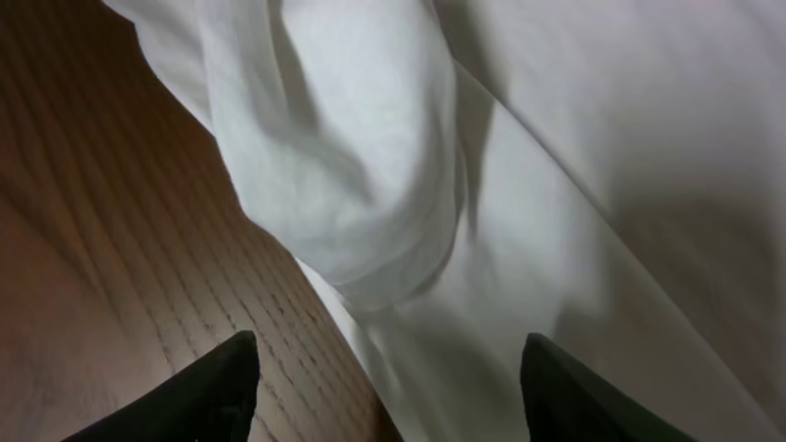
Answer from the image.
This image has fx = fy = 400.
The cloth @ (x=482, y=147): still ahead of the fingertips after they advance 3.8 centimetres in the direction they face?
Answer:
Yes.
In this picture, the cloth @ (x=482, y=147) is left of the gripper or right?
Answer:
Right.
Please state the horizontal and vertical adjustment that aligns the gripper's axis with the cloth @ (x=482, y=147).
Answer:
3.5 centimetres right; 3.2 centimetres up.
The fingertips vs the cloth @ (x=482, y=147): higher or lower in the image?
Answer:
Lower.
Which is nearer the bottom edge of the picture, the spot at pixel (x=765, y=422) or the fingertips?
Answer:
The spot at pixel (x=765, y=422).
